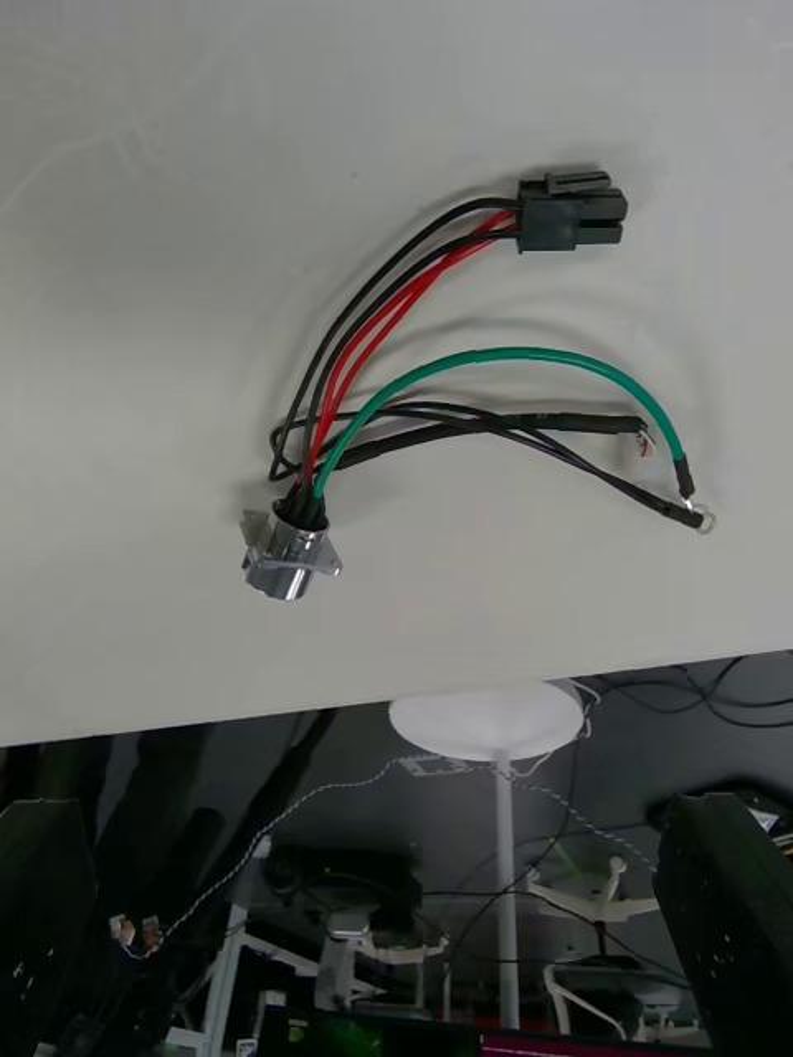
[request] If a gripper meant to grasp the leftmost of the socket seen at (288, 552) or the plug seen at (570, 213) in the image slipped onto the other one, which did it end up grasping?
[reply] The plug.
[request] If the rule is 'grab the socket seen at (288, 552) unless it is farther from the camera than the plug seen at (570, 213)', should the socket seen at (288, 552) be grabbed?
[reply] No.
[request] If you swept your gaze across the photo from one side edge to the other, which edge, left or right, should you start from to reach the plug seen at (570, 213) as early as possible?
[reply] Right.
